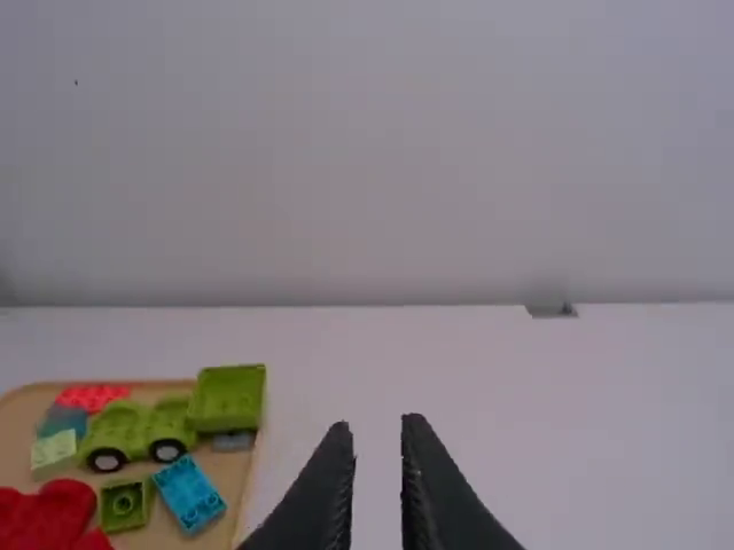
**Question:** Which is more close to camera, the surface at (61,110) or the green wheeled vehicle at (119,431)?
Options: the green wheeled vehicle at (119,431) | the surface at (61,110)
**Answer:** the green wheeled vehicle at (119,431)

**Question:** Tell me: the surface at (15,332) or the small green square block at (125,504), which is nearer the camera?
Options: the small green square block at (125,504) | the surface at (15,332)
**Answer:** the small green square block at (125,504)

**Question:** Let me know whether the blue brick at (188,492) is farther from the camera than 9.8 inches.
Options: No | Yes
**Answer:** Yes

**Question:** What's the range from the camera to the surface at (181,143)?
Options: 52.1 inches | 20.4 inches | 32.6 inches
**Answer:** 20.4 inches

